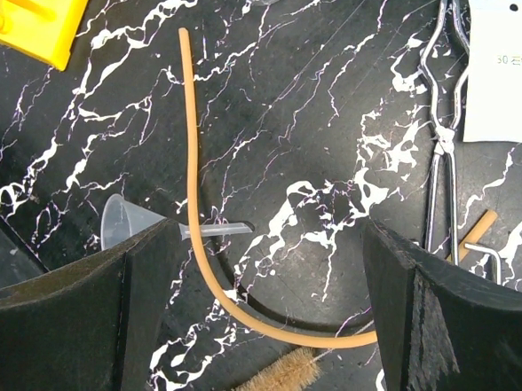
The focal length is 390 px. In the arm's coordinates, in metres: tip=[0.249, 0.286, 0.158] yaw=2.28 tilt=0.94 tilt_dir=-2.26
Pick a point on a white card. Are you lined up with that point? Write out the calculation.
White card: at (513, 22)
Going straight down, the gripper lands at: (320, 213)
Offset right in the image ≈ 0.132 m
Offset up in the image ≈ 0.126 m
Image right, in the arm's axes = (cos(yaw), sin(yaw)) = (cos(2.28), sin(2.28)) = (-0.651, 0.759)
Image up, in the arm's axes = (-sin(yaw), cos(yaw)) = (-0.759, -0.651)
Move = offset right × image right + offset up × image up = 0.132 × (-0.651, 0.759) + 0.126 × (-0.759, -0.651) = (-0.182, 0.018) m
New position = tip + move = (0.249, 0.286) + (-0.182, 0.018) = (0.067, 0.304) m
Distance to move = √((-0.182)² + 0.018²) = 0.183 m
Lined up (within 0.02 m)? 0.183 ≥ 0.02, so no
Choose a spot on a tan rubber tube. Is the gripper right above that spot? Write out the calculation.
Tan rubber tube: at (354, 341)
Going straight down, the gripper lands at: (320, 213)
Offset right in the image ≈ 0.026 m
Offset up in the image ≈ -0.088 m
Image right, in the arm's axes = (cos(yaw), sin(yaw)) = (cos(2.28), sin(2.28)) = (-0.651, 0.759)
Image up, in the arm's axes = (-sin(yaw), cos(yaw)) = (-0.759, -0.651)
Move = offset right × image right + offset up × image up = 0.026 × (-0.651, 0.759) + (-0.088) × (-0.759, -0.651) = (0.050, 0.077) m
New position = tip + move = (0.249, 0.286) + (0.050, 0.077) = (0.299, 0.363) m
Distance to move = √(0.050² + 0.077²) = 0.092 m
Lined up (within 0.02 m)? 0.092 ≥ 0.02, so no
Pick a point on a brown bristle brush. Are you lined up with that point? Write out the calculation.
Brown bristle brush: at (291, 373)
Going straight down, the gripper lands at: (320, 213)
Offset right in the image ≈ -0.020 m
Offset up in the image ≈ -0.115 m
Image right, in the arm's axes = (cos(yaw), sin(yaw)) = (cos(2.28), sin(2.28)) = (-0.651, 0.759)
Image up, in the arm's axes = (-sin(yaw), cos(yaw)) = (-0.759, -0.651)
Move = offset right × image right + offset up × image up = -0.020 × (-0.651, 0.759) + (-0.115) × (-0.759, -0.651) = (0.100, 0.060) m
New position = tip + move = (0.249, 0.286) + (0.100, 0.060) = (0.349, 0.346) m
Distance to move = √(0.100² + 0.060²) = 0.117 m
Lined up (within 0.02 m)? 0.117 ≥ 0.02, so no
